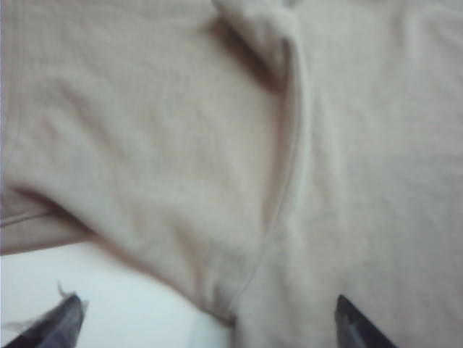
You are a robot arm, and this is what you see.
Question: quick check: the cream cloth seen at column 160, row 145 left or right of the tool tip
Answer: Left

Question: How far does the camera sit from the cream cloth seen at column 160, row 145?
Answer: Approx. 21.2cm

